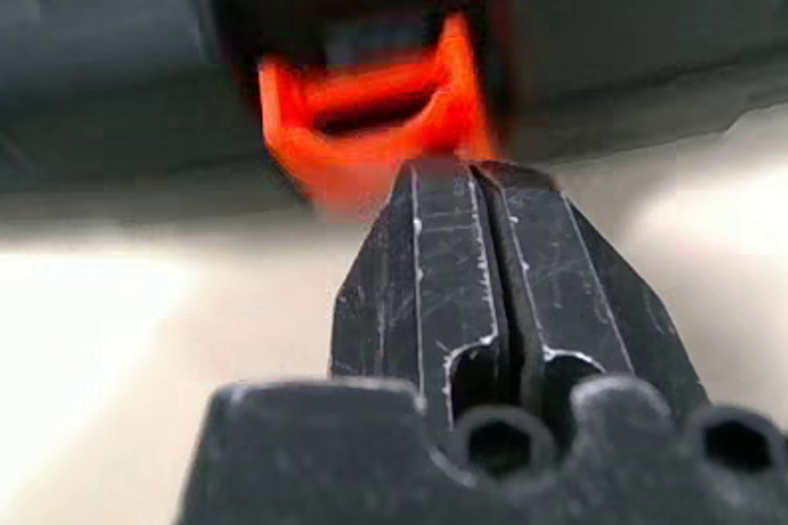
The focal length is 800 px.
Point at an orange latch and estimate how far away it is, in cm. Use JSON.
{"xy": [345, 170], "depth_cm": 10.2}
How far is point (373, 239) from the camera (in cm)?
7.8
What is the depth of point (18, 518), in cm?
13.8
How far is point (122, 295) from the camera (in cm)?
15.2
